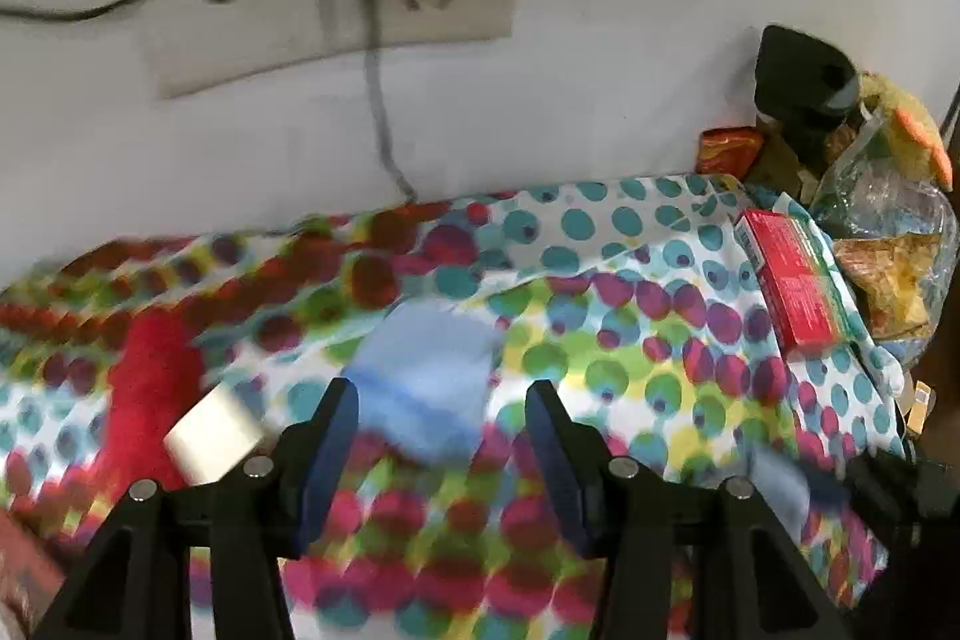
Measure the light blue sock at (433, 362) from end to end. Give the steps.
Physical size ~ 5.7 cm
Opposite edges: (392, 445), (460, 310)
Size in the image = sqrt((460 - 392)**2 + (445 - 310)**2) = 151 px
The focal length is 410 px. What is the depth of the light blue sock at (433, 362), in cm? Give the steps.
Distance from the camera = focal length * physical size / size in the image = 410 * 5.7 / 151 = 15.5 cm
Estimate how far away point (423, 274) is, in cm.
20.5
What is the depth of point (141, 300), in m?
0.203
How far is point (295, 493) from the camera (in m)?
0.068
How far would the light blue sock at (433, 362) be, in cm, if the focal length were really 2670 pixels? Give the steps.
Distance from the camera = focal length * physical size / size in the image = 2670 * 5.7 / 151 = 100.8 cm
